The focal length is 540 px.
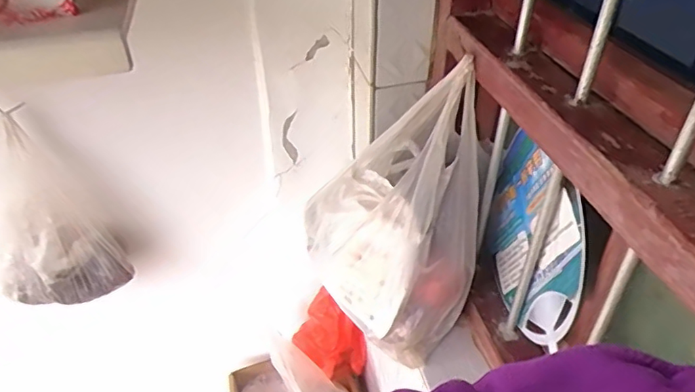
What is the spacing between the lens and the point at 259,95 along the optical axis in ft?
2.870

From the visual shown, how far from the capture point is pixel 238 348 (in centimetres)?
121.0

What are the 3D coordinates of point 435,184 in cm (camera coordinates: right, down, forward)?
(10.6, -1.4, 65.1)

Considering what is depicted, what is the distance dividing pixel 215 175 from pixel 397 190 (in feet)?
1.331

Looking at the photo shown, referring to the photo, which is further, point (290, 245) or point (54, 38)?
point (290, 245)

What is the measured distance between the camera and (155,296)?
1.106 metres

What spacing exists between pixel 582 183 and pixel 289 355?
2.882ft

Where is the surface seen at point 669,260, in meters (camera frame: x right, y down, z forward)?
(0.230, 0.046, 0.385)

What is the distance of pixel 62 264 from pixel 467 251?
650mm

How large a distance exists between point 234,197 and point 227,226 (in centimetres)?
7.4

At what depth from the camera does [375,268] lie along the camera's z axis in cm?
68.5

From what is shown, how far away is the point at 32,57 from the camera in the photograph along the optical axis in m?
0.475

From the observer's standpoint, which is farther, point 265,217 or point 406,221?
point 265,217

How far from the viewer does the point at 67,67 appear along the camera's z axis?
49.2 centimetres

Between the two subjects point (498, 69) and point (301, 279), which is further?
point (301, 279)

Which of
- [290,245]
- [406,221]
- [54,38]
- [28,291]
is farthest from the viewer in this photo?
[290,245]

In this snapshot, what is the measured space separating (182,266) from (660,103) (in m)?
0.890

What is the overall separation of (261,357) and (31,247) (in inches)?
22.36

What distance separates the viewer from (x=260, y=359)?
1.226 m

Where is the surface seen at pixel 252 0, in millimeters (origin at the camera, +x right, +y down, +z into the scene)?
(-147, -302, 832)

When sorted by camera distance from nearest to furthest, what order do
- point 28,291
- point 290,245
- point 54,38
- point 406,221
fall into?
point 54,38 → point 406,221 → point 28,291 → point 290,245

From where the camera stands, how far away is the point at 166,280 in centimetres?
109.4

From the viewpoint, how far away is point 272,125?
0.902m
